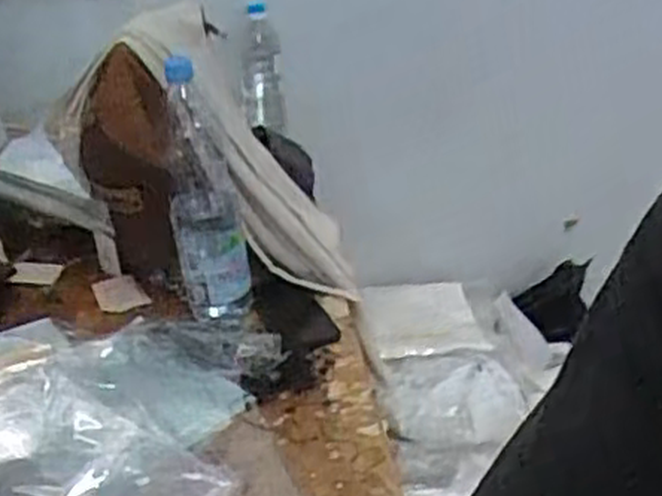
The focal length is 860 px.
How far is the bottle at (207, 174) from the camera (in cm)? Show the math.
Opposite edges: (174, 54), (226, 321)
Real size ≈ 33.6 cm
Apparent size = √((226 - 174)² + (321 - 54)²) = 272 px
Distance from the camera = focal length · real size / apparent size = 860 · 33.6 / 272 = 106.2 cm
